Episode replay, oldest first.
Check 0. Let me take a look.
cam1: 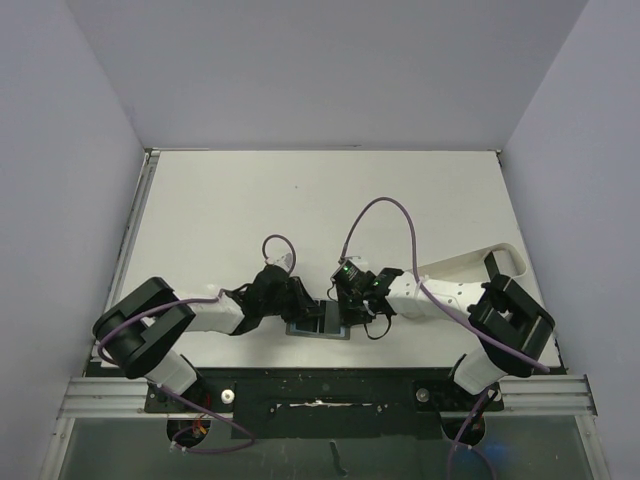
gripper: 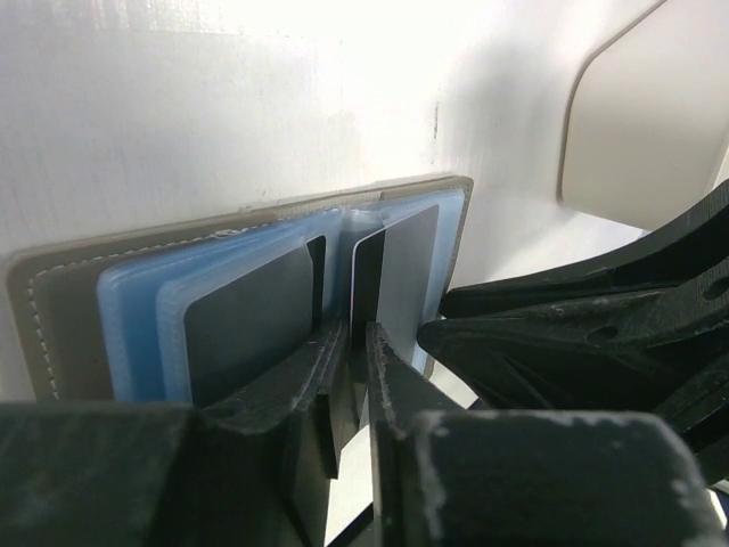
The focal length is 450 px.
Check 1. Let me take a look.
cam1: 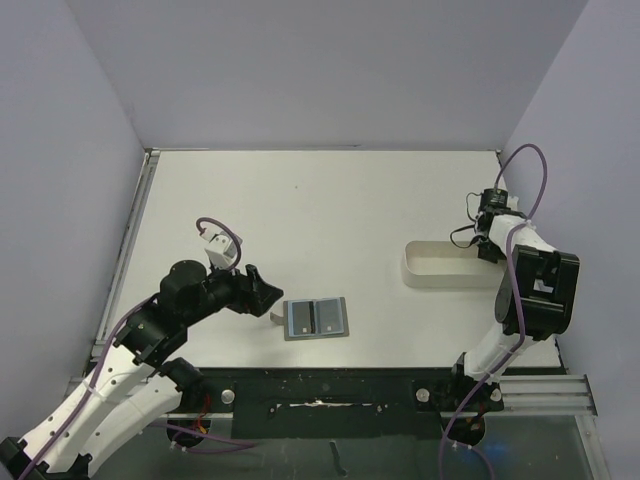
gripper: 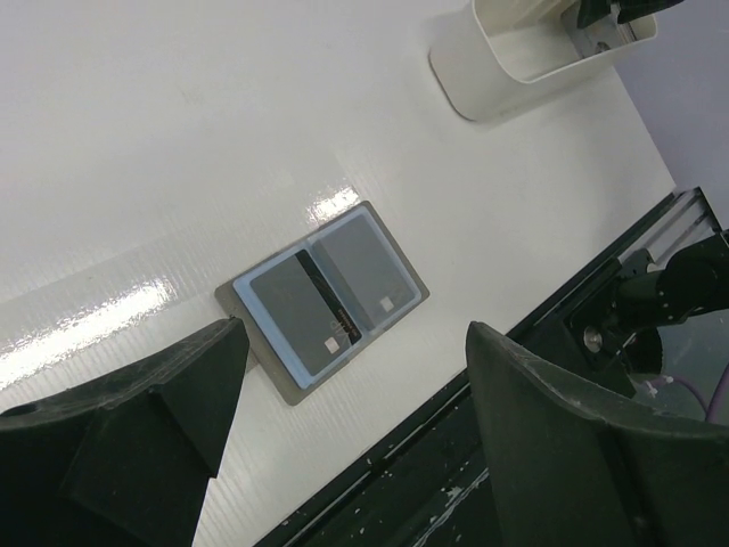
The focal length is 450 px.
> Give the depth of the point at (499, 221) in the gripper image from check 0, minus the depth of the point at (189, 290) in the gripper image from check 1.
-3 in.
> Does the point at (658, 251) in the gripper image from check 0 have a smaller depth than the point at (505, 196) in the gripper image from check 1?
Yep.
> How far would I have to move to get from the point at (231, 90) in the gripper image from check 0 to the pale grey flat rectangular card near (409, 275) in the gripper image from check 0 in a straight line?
4 in.
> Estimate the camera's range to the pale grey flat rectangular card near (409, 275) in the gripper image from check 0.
7 in.
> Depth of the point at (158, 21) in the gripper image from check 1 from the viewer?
14 in.
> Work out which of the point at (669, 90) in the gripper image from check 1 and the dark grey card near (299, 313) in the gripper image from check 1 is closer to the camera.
The dark grey card near (299, 313) in the gripper image from check 1.
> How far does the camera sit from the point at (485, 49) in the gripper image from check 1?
16 in.
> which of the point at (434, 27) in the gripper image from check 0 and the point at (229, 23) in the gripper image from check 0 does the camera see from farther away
The point at (434, 27) in the gripper image from check 0.
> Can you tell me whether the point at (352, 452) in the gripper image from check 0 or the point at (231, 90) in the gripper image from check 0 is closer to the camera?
The point at (231, 90) in the gripper image from check 0.
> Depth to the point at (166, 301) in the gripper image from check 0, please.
3 in.
